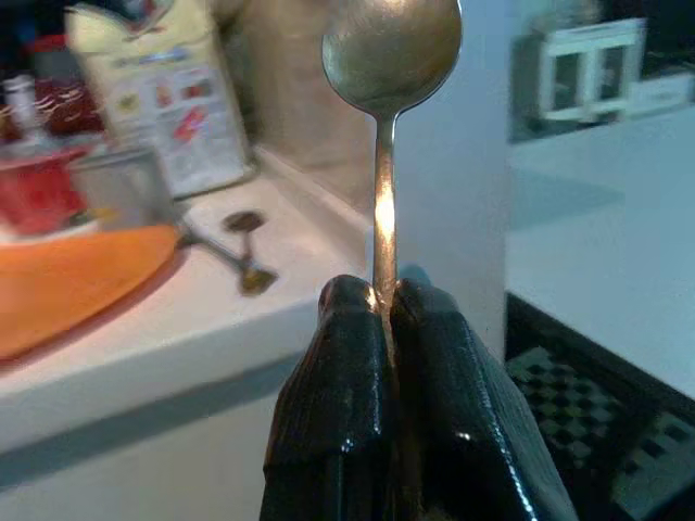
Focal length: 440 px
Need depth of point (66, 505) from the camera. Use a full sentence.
Point (66, 505) has a depth from the camera of 271 mm.

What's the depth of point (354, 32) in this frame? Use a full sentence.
The distance between the lens and point (354, 32) is 119 mm.

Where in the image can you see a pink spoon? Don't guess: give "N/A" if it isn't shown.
N/A

